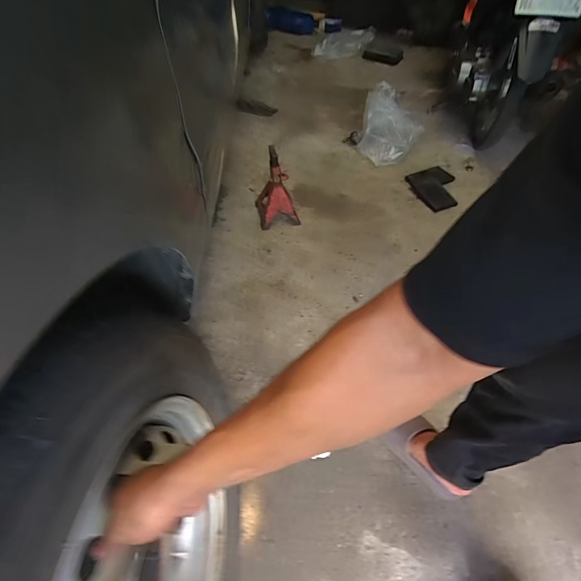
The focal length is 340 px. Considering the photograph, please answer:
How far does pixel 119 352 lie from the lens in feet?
1.283

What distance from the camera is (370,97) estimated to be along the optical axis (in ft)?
5.593

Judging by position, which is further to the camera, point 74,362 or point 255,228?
point 255,228

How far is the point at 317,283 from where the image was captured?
1.252 meters

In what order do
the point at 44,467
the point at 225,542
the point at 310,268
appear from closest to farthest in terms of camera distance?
the point at 44,467 → the point at 225,542 → the point at 310,268

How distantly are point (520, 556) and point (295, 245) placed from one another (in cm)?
109.2

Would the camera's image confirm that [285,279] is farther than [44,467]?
Yes

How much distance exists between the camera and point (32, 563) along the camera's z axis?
0.242 meters

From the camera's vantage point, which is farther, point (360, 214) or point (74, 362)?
point (360, 214)

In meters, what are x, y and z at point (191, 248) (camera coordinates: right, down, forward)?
(-0.382, -0.166, 1.318)

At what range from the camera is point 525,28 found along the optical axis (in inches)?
53.12

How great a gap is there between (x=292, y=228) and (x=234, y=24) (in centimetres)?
70.3

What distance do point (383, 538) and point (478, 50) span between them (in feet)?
7.286

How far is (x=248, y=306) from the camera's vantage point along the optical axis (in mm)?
1185

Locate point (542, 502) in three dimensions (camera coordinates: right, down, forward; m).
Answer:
(0.606, 0.509, 0.834)

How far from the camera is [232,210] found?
150.0 centimetres

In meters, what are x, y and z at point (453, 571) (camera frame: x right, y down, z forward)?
(0.358, 0.616, 0.763)

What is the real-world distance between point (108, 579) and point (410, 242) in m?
1.313

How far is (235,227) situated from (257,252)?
18.0cm

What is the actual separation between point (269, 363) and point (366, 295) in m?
0.428

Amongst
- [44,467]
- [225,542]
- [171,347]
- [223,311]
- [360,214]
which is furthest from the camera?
[360,214]

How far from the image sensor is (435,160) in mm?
1773

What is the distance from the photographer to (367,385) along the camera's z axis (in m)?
0.249
